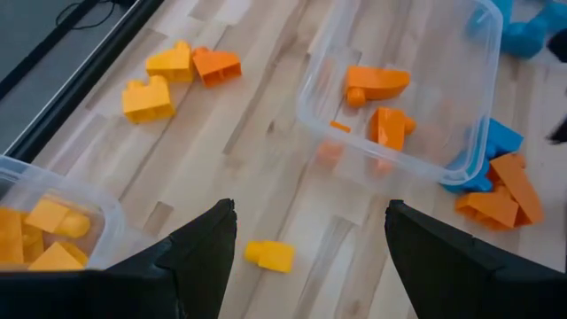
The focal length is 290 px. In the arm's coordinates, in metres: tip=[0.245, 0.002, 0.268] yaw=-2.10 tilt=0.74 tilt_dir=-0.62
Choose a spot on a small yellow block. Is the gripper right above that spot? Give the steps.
Small yellow block: at (268, 255)
Going straight down, the gripper lands at: (277, 258)
Gap right in the image ≈ -0.011 m
Gap up in the image ≈ 0.003 m
Image right, in the arm's axes = (cos(yaw), sin(yaw)) = (cos(-2.10), sin(-2.10)) = (-0.505, -0.863)
Image up, in the arm's axes = (-sin(yaw), cos(yaw)) = (0.863, -0.505)
Move = gap right × image right + gap up × image up = -0.011 × (-0.505, -0.863) + 0.003 × (0.863, -0.505) = (0.008, 0.008) m
Goal = tip + move = (0.245, 0.002) + (0.008, 0.008) = (0.253, 0.010) m
Length of the move = √(0.008² + 0.008²) = 0.011 m
Lined up (within 0.02 m)? 0.011 < 0.02, so yes
